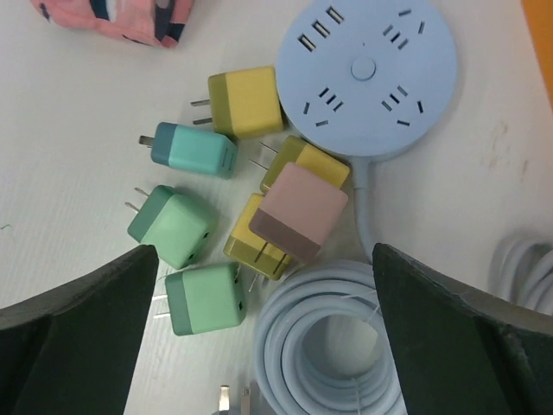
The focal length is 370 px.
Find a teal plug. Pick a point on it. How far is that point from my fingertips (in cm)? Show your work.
Where the fingertips would meet: at (262, 251), depth ≈ 15.0 cm
Teal plug: at (193, 150), depth ≈ 22.7 cm
Ahead = object depth − fingertip depth = 22.7 − 15.0 = 7.7 cm
Right of the fingertips ≈ -4.3 cm
Down from the fingertips ≈ -5.2 cm
Straight-line distance = √(ahead² + right² + down²) = √(7.7² + (-4.3)² + (-5.2)²) = 10.2 cm
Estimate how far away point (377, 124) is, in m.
0.223
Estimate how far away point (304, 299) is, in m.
0.219
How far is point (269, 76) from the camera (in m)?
0.236
